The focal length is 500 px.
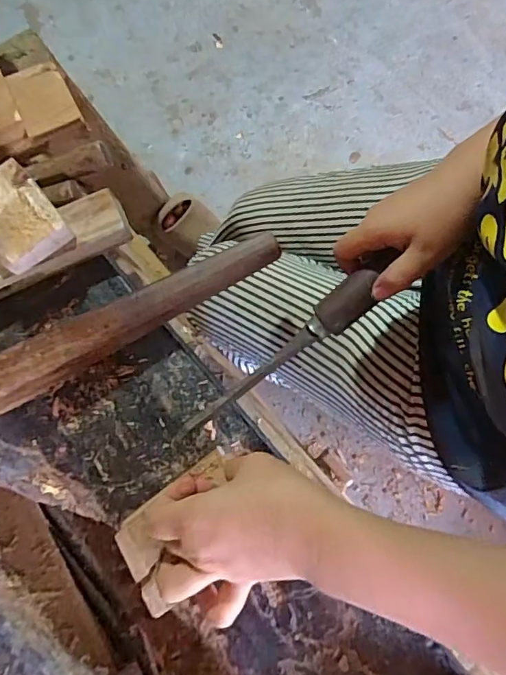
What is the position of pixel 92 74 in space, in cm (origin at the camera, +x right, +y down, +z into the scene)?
(-43.3, -75.4, 134.0)

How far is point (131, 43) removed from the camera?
136.9 centimetres

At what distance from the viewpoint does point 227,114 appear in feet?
4.252

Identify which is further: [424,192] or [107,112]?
[107,112]

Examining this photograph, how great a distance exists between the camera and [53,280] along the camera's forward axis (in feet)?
1.693

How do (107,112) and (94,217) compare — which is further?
(107,112)

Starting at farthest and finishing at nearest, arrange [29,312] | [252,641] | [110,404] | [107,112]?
[107,112] > [29,312] > [110,404] > [252,641]

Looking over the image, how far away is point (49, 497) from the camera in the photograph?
1.653 ft

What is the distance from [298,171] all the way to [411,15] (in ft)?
2.093

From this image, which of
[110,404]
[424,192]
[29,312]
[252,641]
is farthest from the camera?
[29,312]

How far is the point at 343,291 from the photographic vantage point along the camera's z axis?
408mm

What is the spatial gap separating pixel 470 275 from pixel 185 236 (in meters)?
0.807

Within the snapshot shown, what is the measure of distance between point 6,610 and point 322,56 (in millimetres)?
1374

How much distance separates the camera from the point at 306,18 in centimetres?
133.8

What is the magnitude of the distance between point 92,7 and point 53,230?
1346 millimetres

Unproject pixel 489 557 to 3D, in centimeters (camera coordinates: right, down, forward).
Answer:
(15.2, 12.9, 32.8)

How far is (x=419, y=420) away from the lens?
1.524 feet

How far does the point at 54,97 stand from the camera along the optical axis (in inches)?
20.45

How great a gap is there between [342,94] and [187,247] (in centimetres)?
63.1

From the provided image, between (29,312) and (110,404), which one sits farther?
(29,312)

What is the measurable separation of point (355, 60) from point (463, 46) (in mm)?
334

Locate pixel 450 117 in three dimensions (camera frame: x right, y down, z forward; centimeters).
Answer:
(54.6, -62.1, 123.2)

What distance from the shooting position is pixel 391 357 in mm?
482
